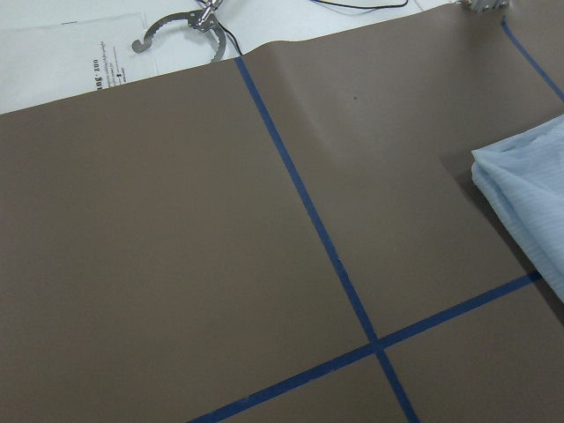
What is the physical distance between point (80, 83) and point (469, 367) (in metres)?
0.652

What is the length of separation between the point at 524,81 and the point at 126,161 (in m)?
0.538

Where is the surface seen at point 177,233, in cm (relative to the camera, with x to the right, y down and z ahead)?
(-11.1, 2.0, 43.5)

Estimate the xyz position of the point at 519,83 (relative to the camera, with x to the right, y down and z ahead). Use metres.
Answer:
(0.327, -0.180, 0.564)

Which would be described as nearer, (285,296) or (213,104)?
(285,296)

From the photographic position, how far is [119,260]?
1.370 ft

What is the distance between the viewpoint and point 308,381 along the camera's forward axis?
380mm

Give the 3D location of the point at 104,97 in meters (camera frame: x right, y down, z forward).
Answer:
(-0.220, -0.144, 0.505)

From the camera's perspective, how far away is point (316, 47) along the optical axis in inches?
22.28

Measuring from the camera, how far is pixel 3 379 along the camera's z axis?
1.194 ft

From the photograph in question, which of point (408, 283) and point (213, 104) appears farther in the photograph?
point (213, 104)

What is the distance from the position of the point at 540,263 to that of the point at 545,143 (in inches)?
6.69

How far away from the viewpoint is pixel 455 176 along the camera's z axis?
1.610 feet

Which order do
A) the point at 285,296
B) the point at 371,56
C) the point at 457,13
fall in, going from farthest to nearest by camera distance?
the point at 457,13
the point at 371,56
the point at 285,296

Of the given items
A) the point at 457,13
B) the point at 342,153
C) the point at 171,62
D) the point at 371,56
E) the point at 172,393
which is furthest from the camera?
the point at 171,62

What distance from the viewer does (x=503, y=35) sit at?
0.603m

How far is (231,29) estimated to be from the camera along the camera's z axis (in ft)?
2.351

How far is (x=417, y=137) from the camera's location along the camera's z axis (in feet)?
1.679

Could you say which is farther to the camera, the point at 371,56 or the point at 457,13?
the point at 457,13

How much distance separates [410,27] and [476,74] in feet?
0.385

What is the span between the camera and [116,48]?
2.215ft

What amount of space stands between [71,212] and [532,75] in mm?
622

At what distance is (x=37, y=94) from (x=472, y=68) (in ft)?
2.091
